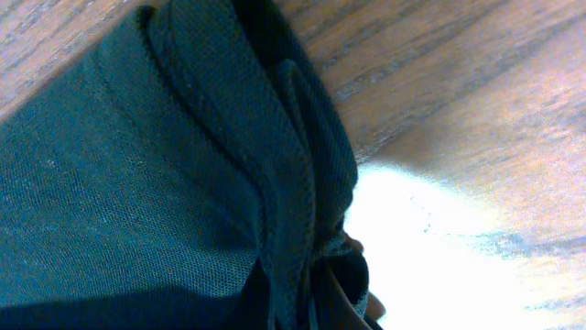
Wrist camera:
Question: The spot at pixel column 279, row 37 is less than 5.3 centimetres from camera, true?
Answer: No

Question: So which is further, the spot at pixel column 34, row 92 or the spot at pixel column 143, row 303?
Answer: The spot at pixel column 143, row 303

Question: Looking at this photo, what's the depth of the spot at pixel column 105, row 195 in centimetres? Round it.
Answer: 9 centimetres

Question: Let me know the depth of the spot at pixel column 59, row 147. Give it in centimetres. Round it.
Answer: 9 centimetres

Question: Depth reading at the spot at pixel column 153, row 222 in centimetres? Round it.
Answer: 9 centimetres

